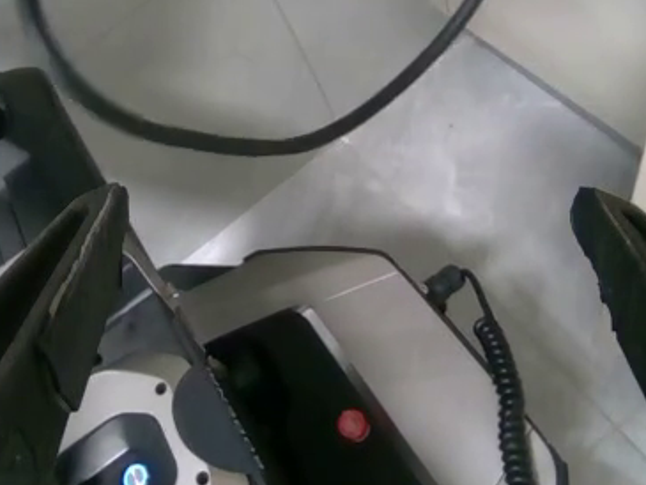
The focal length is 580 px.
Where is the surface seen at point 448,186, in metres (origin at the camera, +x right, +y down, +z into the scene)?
(0.185, -0.083, 0.855)

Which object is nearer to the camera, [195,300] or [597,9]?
[597,9]

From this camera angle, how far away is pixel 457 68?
35.89 inches

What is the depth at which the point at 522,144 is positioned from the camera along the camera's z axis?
829 mm

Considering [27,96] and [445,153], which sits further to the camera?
[445,153]

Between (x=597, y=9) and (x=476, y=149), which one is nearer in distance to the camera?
(x=597, y=9)

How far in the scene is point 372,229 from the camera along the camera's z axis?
2.904 ft

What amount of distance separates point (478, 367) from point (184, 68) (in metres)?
0.534

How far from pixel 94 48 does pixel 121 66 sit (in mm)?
38

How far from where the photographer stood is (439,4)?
0.843 m

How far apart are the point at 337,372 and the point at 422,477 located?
0.166 metres

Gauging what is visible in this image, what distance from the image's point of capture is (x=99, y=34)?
625 mm

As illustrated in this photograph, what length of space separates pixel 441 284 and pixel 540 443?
0.229m

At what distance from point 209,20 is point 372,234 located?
1.270ft

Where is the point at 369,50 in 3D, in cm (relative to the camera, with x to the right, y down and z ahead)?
(6.7, -28.1, 83.7)

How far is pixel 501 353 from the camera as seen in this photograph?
736 mm

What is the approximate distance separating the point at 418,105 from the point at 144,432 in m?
0.625

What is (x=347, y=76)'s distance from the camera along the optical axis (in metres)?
0.854

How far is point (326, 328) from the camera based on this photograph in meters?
0.813

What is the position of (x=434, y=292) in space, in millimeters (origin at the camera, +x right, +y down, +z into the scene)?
(153, 68, 803)

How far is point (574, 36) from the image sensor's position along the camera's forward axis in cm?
65.0
